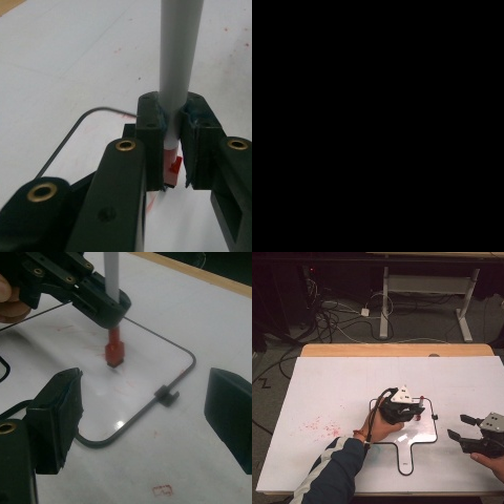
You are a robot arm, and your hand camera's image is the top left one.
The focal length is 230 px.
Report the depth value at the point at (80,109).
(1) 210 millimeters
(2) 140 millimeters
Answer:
(1)
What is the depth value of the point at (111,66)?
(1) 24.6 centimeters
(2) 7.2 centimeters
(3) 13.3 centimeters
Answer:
(1)
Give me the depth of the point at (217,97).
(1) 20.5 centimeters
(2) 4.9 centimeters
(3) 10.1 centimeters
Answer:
(1)
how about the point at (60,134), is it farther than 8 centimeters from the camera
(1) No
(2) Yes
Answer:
(2)
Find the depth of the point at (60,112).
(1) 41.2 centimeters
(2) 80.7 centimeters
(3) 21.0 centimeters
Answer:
(3)
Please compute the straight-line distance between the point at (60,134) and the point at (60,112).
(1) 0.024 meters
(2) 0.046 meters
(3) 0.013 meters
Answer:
(1)
